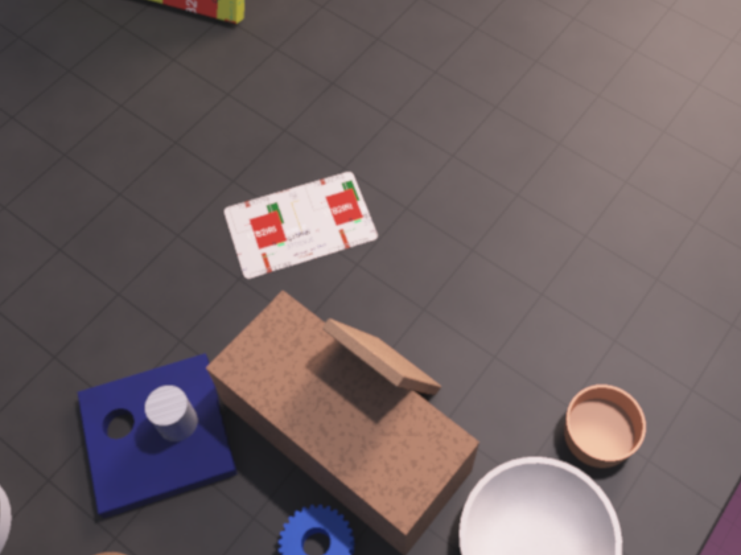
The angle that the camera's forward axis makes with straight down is 28 degrees.
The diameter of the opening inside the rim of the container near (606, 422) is 40 mm.
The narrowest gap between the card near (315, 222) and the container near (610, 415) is 158 mm.
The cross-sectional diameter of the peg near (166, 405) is 22 mm.
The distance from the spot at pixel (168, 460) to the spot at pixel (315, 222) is 171 mm.
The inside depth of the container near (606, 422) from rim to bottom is 15 mm.
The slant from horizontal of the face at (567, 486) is 50 degrees.
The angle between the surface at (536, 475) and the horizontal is 53 degrees.
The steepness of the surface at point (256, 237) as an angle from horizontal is 0 degrees.
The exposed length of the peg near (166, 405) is 28 mm.
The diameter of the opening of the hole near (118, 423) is 18 mm.
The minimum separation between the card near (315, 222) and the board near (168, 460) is 56 mm.
